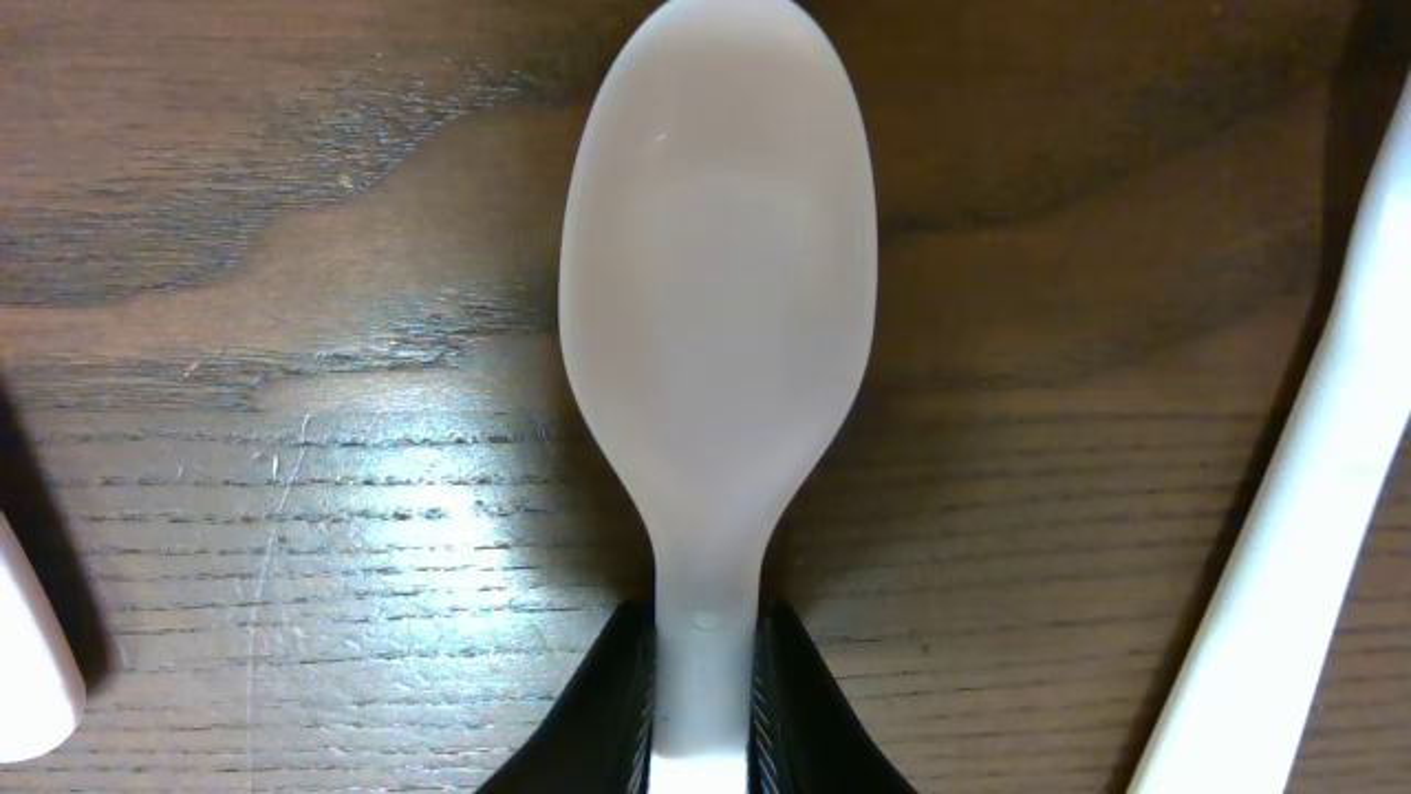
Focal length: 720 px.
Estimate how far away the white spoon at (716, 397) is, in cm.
8.3
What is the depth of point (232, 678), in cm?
10.0
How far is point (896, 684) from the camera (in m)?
0.10
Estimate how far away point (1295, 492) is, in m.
0.09
